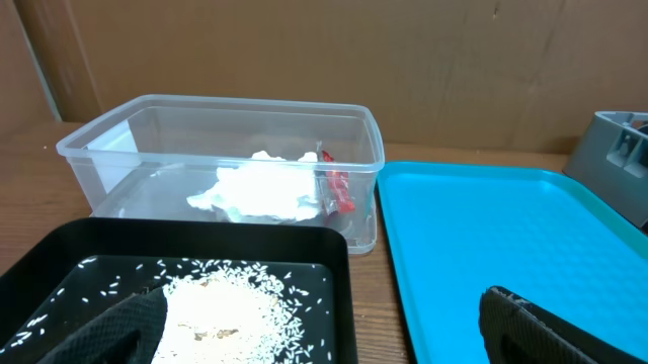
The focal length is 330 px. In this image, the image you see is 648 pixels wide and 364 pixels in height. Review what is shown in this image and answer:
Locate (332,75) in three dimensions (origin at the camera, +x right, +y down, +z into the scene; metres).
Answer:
(0.013, -0.185, 0.565)

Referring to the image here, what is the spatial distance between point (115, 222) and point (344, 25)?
0.425m

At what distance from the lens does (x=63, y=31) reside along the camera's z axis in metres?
0.552

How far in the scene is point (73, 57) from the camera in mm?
574

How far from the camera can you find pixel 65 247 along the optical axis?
0.305 meters

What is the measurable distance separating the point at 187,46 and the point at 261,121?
9.00 inches

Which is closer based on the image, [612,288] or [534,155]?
[612,288]

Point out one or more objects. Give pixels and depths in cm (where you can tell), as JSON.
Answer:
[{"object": "clear tub", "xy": [219, 166]}, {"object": "black tray", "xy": [61, 264], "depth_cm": 30.0}, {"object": "flat teal tray", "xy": [486, 243], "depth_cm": 37.1}, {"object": "crumpled napkin", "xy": [261, 189], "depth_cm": 32.5}, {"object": "red wrapper", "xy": [334, 189], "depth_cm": 31.7}]

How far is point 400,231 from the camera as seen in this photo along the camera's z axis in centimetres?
38.5

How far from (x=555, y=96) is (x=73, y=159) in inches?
27.38

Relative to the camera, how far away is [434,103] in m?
0.581

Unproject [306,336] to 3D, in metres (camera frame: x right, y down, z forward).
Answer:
(-0.015, 0.122, 0.262)

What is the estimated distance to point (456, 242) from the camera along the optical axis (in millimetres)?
371

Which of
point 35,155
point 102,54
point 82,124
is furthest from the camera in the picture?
point 82,124

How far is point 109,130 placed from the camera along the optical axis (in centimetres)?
37.6

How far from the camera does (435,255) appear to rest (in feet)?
1.152

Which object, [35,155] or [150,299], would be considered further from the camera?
[35,155]

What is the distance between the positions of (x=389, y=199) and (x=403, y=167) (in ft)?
0.293
